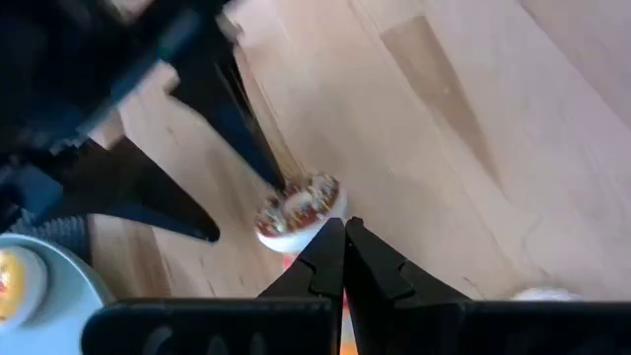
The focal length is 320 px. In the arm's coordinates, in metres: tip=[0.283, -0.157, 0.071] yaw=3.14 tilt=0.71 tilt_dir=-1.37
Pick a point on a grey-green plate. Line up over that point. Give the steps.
Grey-green plate: at (77, 295)
Spot straight below the gripper: (359, 258)
Gap right in the picture ≈ -0.166 m
Gap up in the picture ≈ -0.019 m
Picture right, in the arm's axes = (cos(yaw), sin(yaw)) = (cos(3.14), sin(3.14)) = (-1.000, 0.002)
Picture up, in the arm's axes = (-sin(yaw), cos(yaw)) = (-0.002, -1.000)
Move = gap right * picture right + gap up * picture up = -0.166 * (-1.000, 0.002) + (-0.019) * (-0.002, -1.000) = (0.166, 0.019) m
Target = tip + move = (0.283, -0.157) + (0.166, 0.019) = (0.449, -0.138) m
Distance to move = sqrt(0.166^2 + 0.019^2) = 0.167 m
Lined up to begin with (within 0.02 m)? 0.167 >= 0.02, so no
